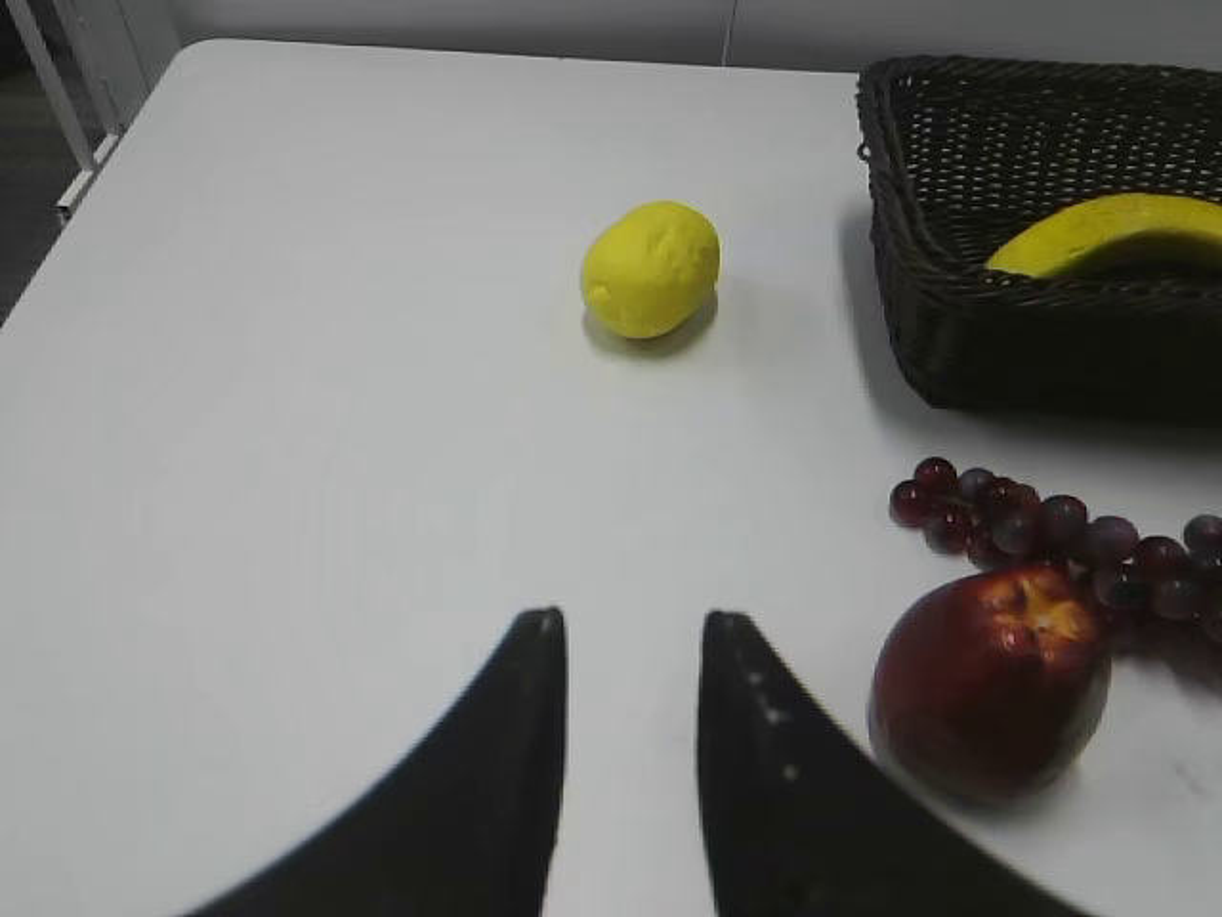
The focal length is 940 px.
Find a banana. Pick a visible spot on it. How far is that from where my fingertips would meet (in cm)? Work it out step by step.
Where the fingertips would meet: at (632, 704), depth: about 12.0 cm
Banana: at (1114, 230), depth: about 45.0 cm
Ahead = object depth - fingertip depth = 45.0 - 12.0 = 33.0 cm
Right of the fingertips: about 23.6 cm
Down from the fingertips: about -12.9 cm
Distance = sqrt(ahead^2 + right^2 + down^2) = sqrt(33.0^2 + 23.6^2 + (-12.9)^2) = 42.6 cm
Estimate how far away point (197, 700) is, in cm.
34.7
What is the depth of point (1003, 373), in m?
0.417
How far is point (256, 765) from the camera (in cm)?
33.3
